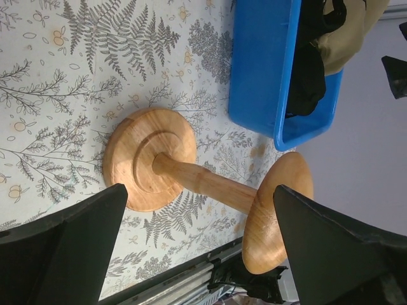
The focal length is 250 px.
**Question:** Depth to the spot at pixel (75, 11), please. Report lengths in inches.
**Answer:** Approx. 9.9 inches.

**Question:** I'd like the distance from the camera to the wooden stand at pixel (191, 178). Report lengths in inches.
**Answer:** Approx. 11.7 inches.

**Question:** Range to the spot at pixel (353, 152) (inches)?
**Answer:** Approx. 30.2 inches.

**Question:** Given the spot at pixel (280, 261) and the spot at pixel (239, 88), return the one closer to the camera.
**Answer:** The spot at pixel (280, 261).

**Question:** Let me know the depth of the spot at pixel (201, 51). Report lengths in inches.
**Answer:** Approx. 15.6 inches.

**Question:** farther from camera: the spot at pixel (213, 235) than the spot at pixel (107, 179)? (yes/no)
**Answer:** Yes.

